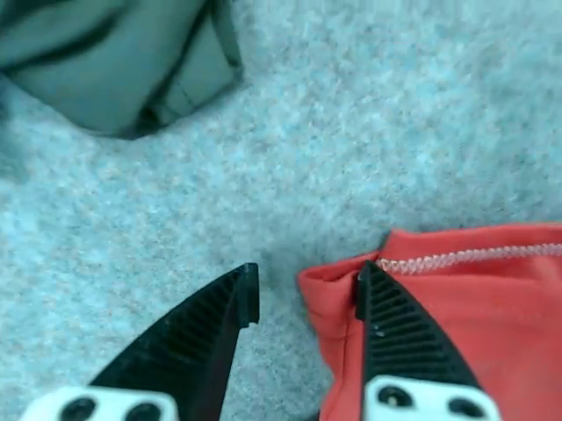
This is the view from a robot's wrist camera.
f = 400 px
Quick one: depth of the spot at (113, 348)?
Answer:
Close to 14.0 centimeters.
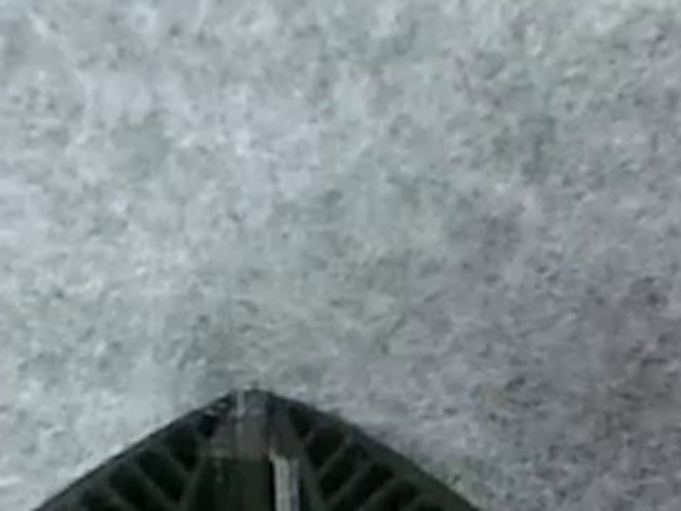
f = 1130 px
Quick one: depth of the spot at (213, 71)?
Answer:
Close to 12.1 centimeters.
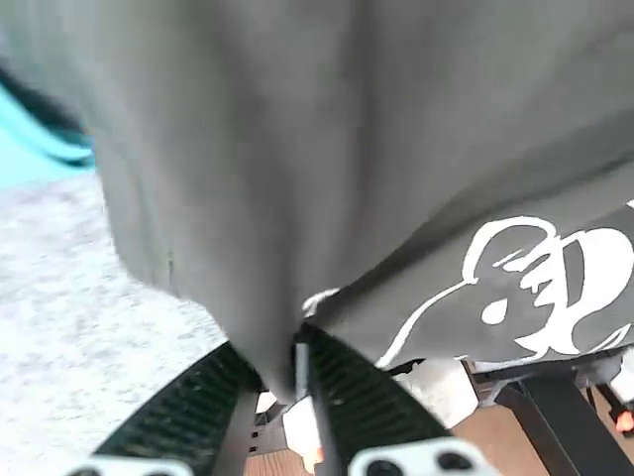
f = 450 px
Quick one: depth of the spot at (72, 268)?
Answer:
Close to 14.9 centimeters.
